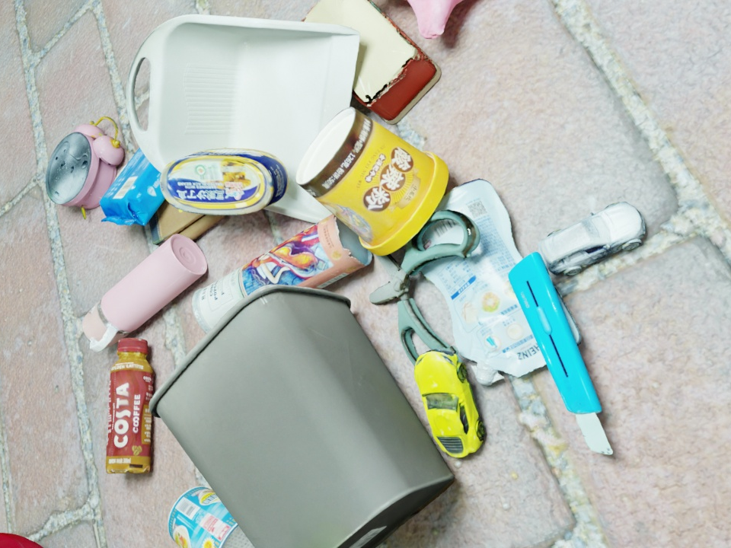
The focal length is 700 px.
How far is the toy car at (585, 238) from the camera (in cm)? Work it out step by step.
Edges: (545, 263), (642, 217)
Real size across the view: about 9.6 cm
Size in pixels = sqrt((642 - 545)^2 + (263 - 217)^2) = 107 px
Depth = focal length * real size / size in pixels = 700 * 9.6 / 107 = 62.8 cm
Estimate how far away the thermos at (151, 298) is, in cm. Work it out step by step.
Edges: (86, 337), (198, 246)
Real size across the view: about 19.4 cm
Size in pixels = sqrt((198 - 86)^2 + (337 - 246)^2) = 144 px
Depth = focal length * real size / size in pixels = 700 * 19.4 / 144 = 94.3 cm
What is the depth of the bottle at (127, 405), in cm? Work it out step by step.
Edges: (133, 337), (128, 473)
Real size across the view: about 18.0 cm
Size in pixels = sqrt((133 - 128)^2 + (473 - 337)^2) = 136 px
Depth = focal length * real size / size in pixels = 700 * 18.0 / 136 = 92.6 cm
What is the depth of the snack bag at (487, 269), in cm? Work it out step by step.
Edges: (461, 184), (517, 377)
Real size across the view: about 19.3 cm
Size in pixels = sqrt((517 - 461)^2 + (377 - 184)^2) = 201 px
Depth = focal length * real size / size in pixels = 700 * 19.3 / 201 = 67.2 cm
